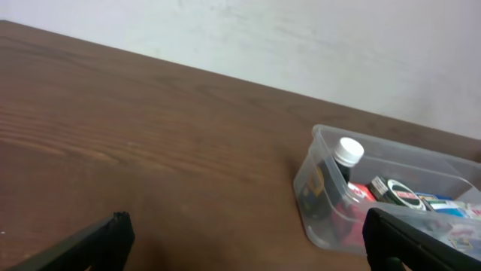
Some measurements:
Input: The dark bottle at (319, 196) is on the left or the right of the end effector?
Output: right
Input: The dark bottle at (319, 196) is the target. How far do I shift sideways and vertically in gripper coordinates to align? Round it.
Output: It's 9 cm right and 12 cm down in the gripper's frame.
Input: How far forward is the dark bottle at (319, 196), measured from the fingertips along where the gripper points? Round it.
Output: Still 15 cm.
